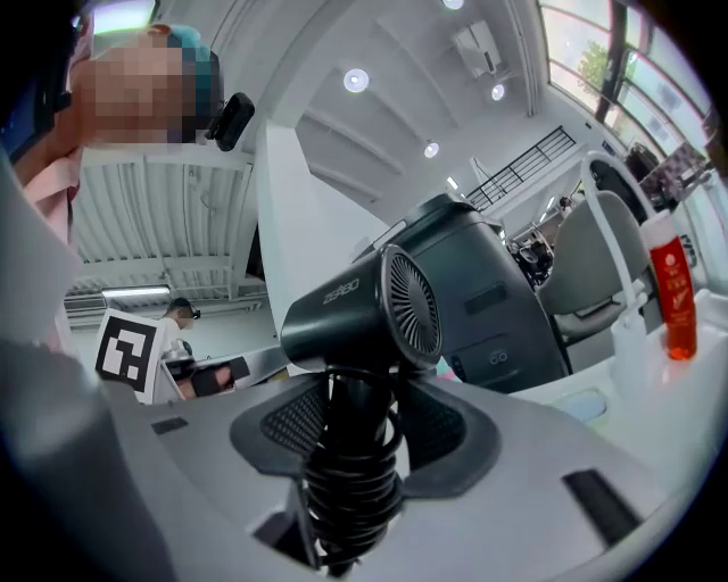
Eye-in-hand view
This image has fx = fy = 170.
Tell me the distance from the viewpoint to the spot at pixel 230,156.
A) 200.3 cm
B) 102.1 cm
B

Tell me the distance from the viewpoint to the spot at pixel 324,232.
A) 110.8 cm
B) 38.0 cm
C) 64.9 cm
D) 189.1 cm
C

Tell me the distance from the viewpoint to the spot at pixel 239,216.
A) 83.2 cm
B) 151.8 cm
B

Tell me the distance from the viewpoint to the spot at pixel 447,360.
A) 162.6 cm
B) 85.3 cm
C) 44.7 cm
C

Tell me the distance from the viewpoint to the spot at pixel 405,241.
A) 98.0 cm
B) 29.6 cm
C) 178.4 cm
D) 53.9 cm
D

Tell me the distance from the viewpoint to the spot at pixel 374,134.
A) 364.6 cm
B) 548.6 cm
A

